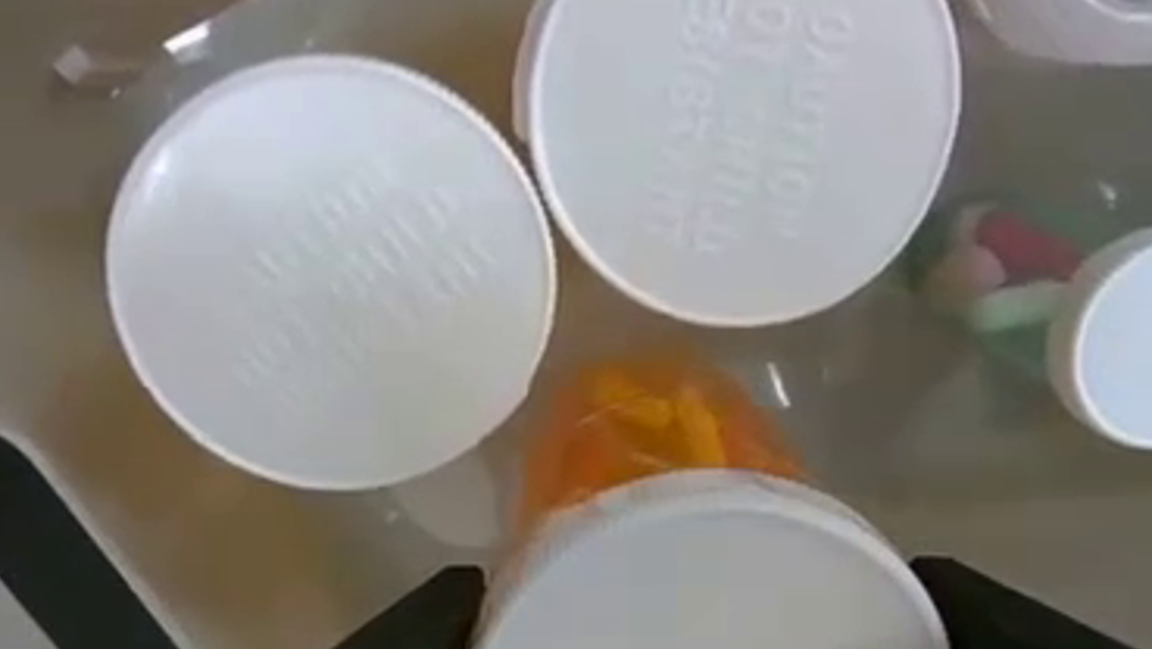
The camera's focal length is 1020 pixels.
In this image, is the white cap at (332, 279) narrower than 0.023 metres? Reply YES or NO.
NO
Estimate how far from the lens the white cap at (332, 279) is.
Around 3.6 inches
